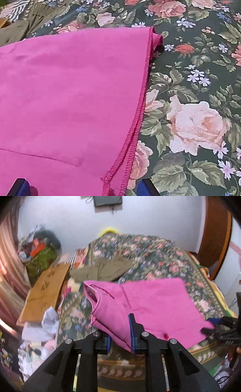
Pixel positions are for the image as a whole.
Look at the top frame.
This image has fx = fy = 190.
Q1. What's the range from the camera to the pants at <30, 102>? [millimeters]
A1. Around 155 mm.

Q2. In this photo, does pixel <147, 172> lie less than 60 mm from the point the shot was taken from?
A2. No.

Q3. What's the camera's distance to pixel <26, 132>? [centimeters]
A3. Maybe 13.2 cm.

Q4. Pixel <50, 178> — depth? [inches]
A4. Roughly 4.1 in from the viewpoint.

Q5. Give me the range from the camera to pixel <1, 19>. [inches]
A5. Estimated at 32.1 in.

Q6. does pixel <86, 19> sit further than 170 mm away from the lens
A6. Yes.

